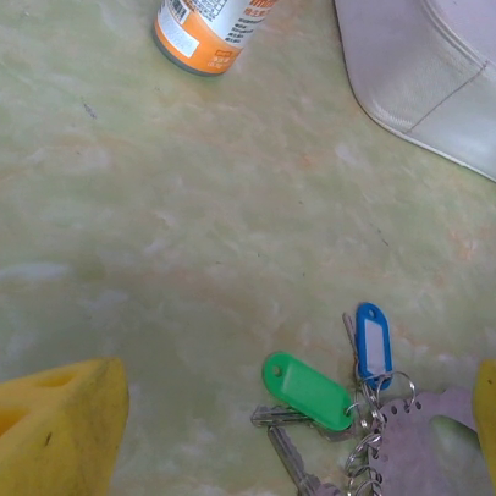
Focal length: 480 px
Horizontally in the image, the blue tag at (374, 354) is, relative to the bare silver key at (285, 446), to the right.
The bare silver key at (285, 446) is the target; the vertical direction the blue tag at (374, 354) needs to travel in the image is down.
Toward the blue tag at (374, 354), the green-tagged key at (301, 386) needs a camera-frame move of 4 centimeters to the right, 0 centimeters up and 4 centimeters forward.
